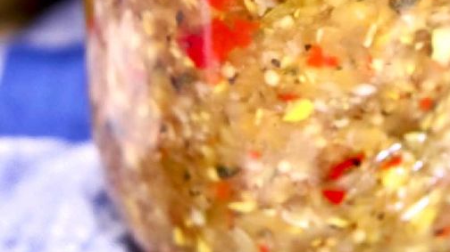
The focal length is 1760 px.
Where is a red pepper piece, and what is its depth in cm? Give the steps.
Location: (217, 42)
Edges: (186, 52), (257, 27)
Size in the image = sqrt((257 - 186)**2 + (52 - 27)**2) = 75 px
Actual size ~ 1.3 cm
Distance = focal length * actual size / size in the image = 1760 * 1.3 / 75 = 30.5 cm
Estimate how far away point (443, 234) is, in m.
0.326
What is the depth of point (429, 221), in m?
0.322
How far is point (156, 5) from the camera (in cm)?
30.9
